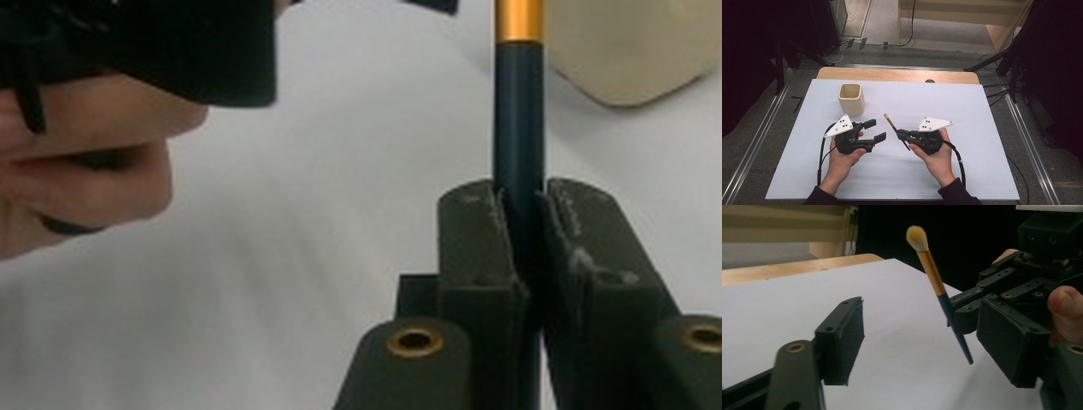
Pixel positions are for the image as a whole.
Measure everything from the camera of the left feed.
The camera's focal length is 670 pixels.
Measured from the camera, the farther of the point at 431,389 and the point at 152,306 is the point at 152,306.
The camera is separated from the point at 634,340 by 7cm.
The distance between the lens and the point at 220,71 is 10cm.
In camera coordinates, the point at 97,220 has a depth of 20cm.
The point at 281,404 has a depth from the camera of 24cm.
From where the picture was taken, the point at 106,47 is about 11cm away.
